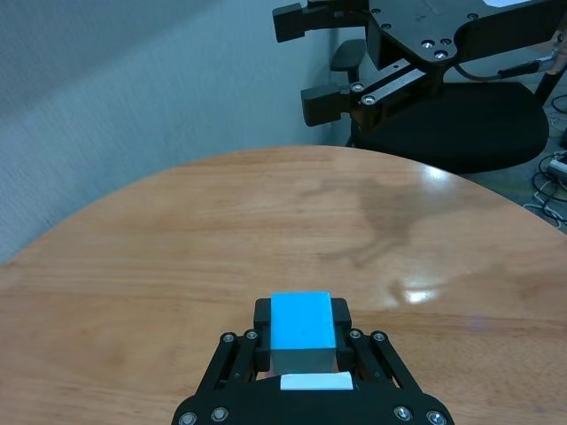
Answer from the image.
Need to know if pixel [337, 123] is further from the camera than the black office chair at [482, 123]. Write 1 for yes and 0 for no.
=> 1
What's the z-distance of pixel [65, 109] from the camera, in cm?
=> 40.1 cm
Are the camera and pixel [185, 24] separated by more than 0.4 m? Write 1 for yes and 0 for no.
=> 1
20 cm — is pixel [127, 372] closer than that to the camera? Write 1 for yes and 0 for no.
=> 0
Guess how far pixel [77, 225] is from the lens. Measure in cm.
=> 39.8 cm
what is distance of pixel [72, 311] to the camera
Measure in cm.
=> 31.1 cm
